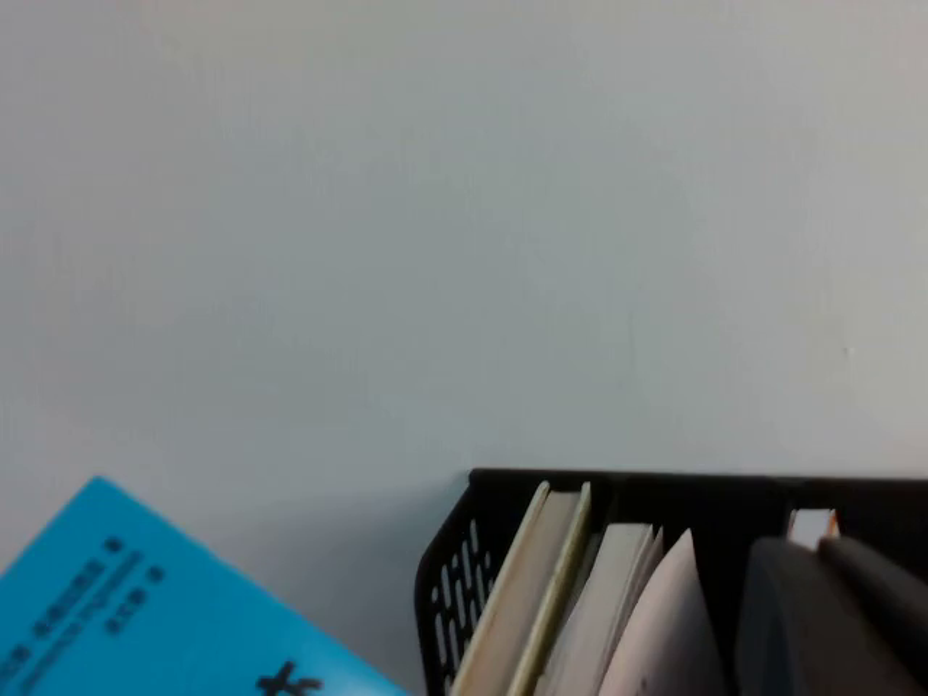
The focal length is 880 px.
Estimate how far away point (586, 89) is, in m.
0.381
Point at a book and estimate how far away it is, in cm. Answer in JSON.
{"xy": [514, 634], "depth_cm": 38.4}
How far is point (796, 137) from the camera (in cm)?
36.2
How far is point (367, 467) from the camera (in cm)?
51.8
